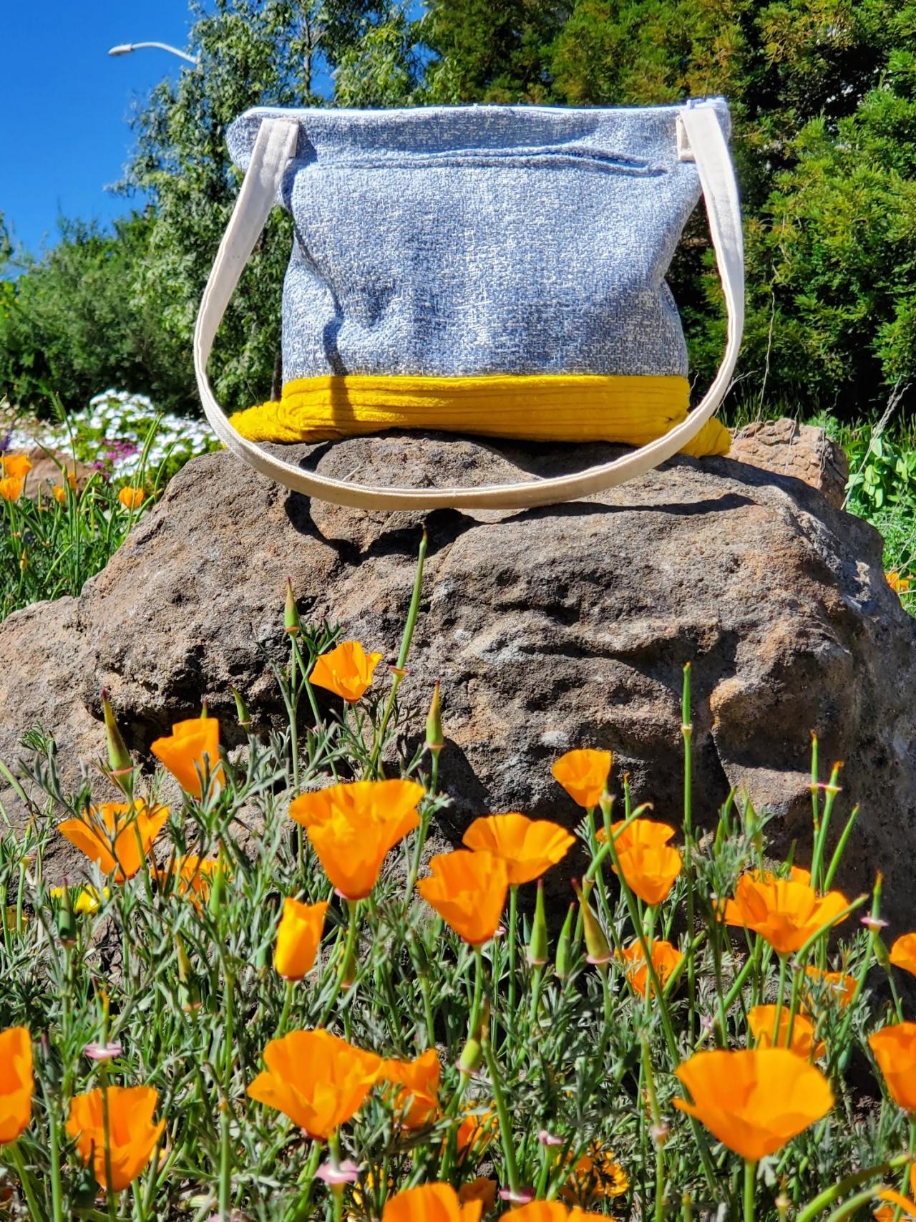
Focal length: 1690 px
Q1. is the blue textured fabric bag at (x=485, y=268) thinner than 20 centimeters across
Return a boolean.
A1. false

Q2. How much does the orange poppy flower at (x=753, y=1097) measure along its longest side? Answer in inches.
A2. 2.3 inches

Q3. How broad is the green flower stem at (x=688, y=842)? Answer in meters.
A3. 0.003 meters

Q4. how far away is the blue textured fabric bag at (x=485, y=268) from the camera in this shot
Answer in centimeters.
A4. 111.3 centimeters

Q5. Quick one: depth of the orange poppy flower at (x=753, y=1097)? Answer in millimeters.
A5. 618 millimeters

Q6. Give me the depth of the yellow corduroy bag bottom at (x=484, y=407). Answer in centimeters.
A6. 109.9 centimeters

